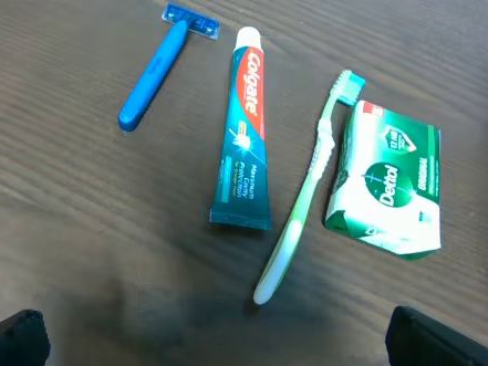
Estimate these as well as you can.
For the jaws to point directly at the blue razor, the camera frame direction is up.
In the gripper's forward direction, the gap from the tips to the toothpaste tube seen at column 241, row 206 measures 0.102 m.
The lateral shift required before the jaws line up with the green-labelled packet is 0.093 m right.
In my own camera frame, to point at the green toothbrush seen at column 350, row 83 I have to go up.
